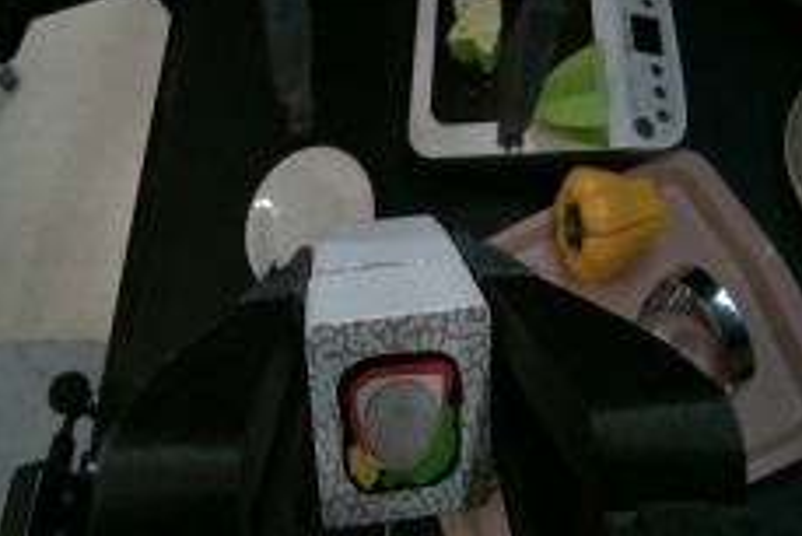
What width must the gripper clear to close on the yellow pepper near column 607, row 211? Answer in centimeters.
Something like 6.2 cm.
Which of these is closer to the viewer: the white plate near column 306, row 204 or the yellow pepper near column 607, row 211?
The yellow pepper is closest.
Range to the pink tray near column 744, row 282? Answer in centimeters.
Estimated at 32.6 cm.
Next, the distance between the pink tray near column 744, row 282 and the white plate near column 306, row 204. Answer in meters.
Straight line: 0.294 m.
